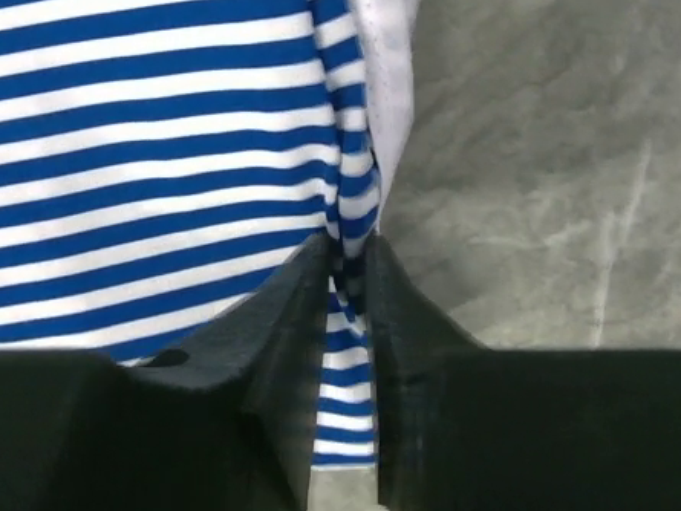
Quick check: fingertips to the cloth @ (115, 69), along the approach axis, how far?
1.8 centimeters or so.
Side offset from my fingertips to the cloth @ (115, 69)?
Close to 4.9 centimeters left.
